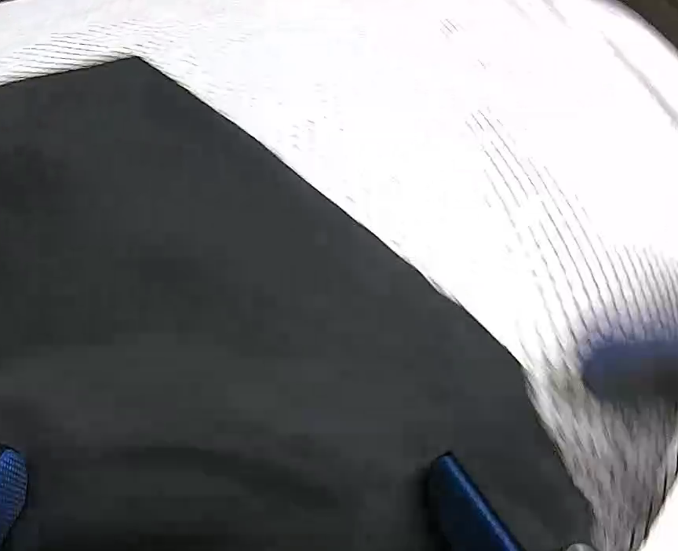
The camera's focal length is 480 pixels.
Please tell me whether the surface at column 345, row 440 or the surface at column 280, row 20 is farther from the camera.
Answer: The surface at column 280, row 20.
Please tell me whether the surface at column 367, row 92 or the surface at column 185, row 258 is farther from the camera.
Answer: The surface at column 367, row 92.
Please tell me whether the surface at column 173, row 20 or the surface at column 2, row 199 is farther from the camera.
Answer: The surface at column 173, row 20.
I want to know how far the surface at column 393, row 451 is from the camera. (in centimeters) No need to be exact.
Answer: 14 cm.
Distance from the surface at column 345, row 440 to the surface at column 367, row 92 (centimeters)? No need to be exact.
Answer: 22 cm.
